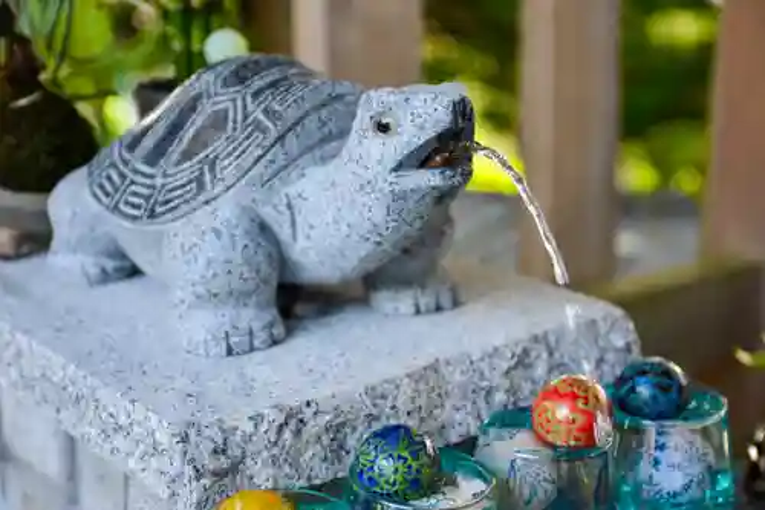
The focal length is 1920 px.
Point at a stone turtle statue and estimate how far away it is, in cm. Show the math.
Location: (271, 196)
Edge pixels: (54, 230), (470, 169)
Size in pixels = √((470 - 54)² + (230 - 169)²) = 420 px
Real size ≈ 30.5 cm
Distance = focal length × real size / size in pixels = 1920 × 30.5 / 420 = 139.4 cm
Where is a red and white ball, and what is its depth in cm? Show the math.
Location: (572, 414)
Edge pixels: (533, 405), (611, 421)
Size in pixels = √((611 - 533)² + (421 - 405)²) = 80 px
Real size ≈ 5.5 cm
Distance = focal length × real size / size in pixels = 1920 × 5.5 / 80 = 132.0 cm
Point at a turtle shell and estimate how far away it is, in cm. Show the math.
Location: (221, 138)
Edge pixels: (92, 193), (349, 83)
Size in pixels = √((349 - 92)² + (193 - 83)²) = 280 px
Real size ≈ 20.6 cm
Distance = focal length × real size / size in pixels = 1920 × 20.6 / 280 = 141.3 cm
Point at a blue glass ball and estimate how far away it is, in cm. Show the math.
Location: (395, 464)
Edge pixels: (354, 458), (438, 469)
Size in pixels = √((438 - 354)² + (469 - 458)²) = 85 px
Real size ≈ 5.4 cm
Distance = focal length × real size / size in pixels = 1920 × 5.4 / 85 = 122.0 cm
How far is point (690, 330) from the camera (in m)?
1.897
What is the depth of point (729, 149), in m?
1.883
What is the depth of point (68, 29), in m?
1.599
